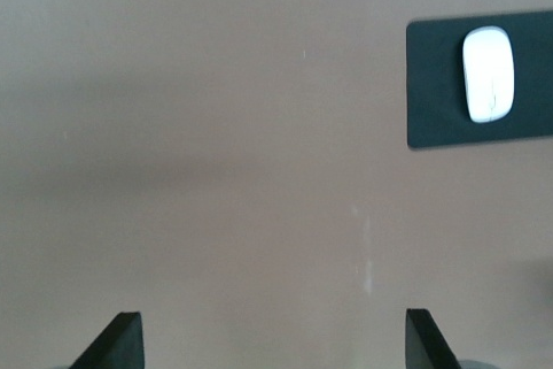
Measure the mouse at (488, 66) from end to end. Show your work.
Actual size ≈ 11.5 cm
Opposite edges: (485, 26), (492, 120)
Size in pixels = sqrt((492 - 485)^2 + (120 - 26)^2) = 94 px
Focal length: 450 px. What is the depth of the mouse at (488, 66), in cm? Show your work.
Depth = focal length * actual size / size in pixels = 450 * 11.5 / 94 = 55.1 cm
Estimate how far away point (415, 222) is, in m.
0.615
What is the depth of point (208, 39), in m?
0.517
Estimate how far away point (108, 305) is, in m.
0.626
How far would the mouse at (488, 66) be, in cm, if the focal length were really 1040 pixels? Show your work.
Depth = focal length * actual size / size in pixels = 1040 * 11.5 / 94 = 127.2 cm
